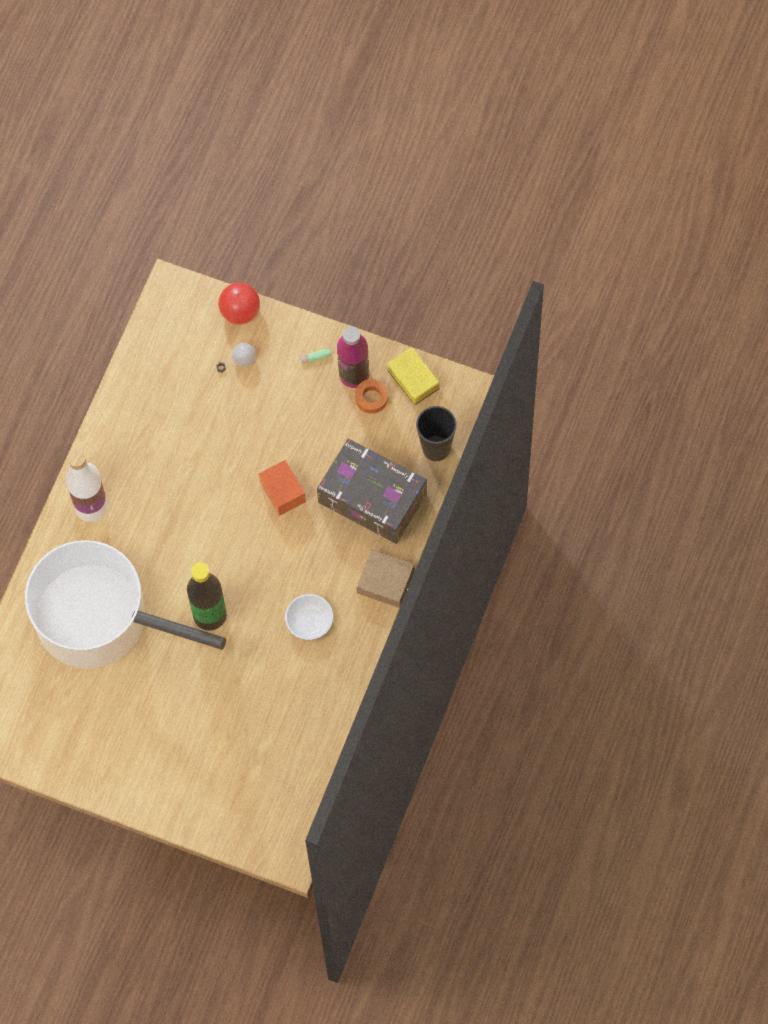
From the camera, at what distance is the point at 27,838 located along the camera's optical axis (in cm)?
575.0

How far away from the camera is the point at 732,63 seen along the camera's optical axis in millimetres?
6325

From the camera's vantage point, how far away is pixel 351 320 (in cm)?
612.8

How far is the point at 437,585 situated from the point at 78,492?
0.67m

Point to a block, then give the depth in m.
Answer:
(282, 487), 5.281 m

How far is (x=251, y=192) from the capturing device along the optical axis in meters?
6.24

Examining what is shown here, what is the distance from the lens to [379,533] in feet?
17.34

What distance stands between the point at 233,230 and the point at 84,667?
1.33m

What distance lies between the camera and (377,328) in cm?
612.0

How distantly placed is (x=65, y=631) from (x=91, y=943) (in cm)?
75.4

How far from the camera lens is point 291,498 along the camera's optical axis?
5273 millimetres

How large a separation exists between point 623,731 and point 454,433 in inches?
34.17

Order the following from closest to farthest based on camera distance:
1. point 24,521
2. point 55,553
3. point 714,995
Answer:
point 55,553
point 714,995
point 24,521

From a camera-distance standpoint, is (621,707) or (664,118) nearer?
(621,707)

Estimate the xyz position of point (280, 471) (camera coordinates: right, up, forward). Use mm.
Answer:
(-184, 72, 5292)

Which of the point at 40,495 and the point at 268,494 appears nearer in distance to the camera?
the point at 268,494

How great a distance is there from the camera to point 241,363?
17.670 ft

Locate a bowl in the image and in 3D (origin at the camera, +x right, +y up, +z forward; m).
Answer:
(309, 616), at (-0.131, -0.184, 5.238)

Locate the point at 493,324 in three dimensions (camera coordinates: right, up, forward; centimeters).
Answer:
(22.5, 38.6, 611.9)
